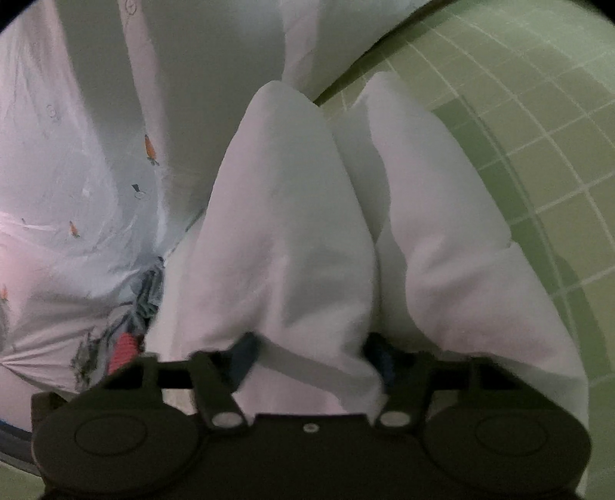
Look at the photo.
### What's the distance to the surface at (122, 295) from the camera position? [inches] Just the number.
33.6

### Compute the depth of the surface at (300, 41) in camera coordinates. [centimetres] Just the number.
25.3

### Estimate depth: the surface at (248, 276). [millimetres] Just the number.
125

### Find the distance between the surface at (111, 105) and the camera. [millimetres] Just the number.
300

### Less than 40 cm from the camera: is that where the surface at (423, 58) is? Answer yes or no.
yes

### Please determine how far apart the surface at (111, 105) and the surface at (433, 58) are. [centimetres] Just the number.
43.9

